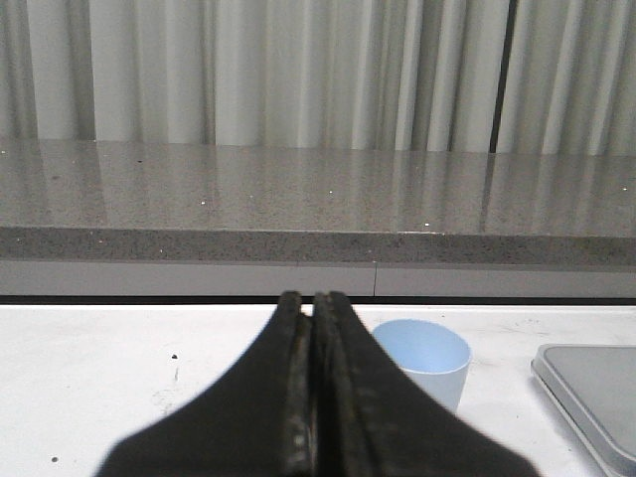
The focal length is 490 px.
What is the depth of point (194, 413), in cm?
6.8
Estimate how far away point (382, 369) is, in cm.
8.4
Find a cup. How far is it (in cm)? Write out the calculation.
Pixel: (426, 361)
Edge pixels: (394, 320), (464, 383)
Size in the image = √((464 - 394)² + (383 - 320)²) = 94 px
Physical size ≈ 7.6 cm
Depth = focal length × physical size / size in the image = 490 × 7.6 / 94 = 39.6 cm
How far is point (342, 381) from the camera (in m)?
0.082
